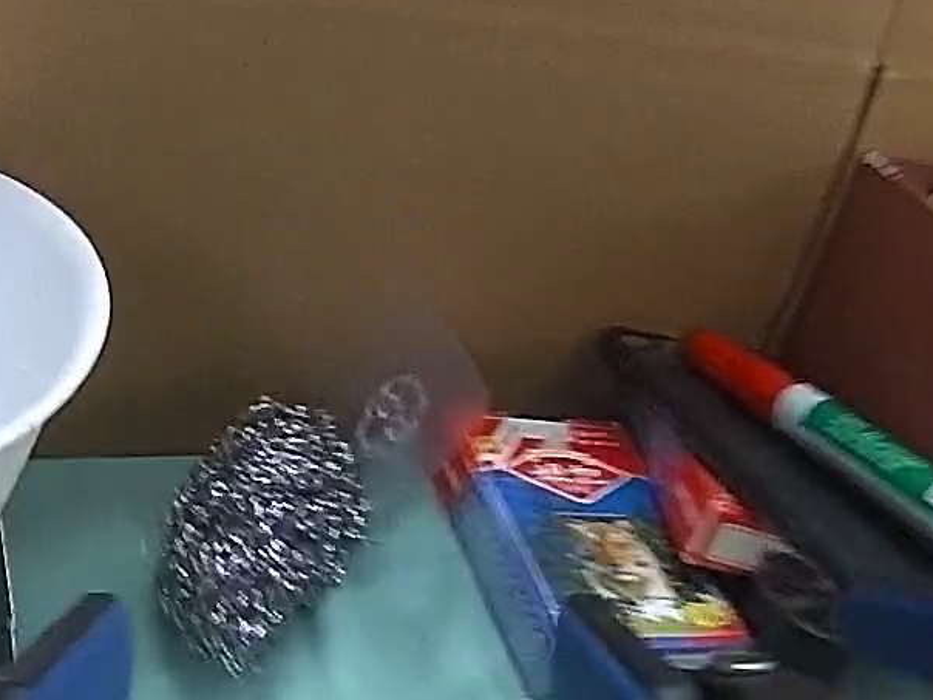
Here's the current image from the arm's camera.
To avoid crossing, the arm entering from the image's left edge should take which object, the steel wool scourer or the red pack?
the steel wool scourer

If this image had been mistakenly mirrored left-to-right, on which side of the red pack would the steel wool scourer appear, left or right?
right

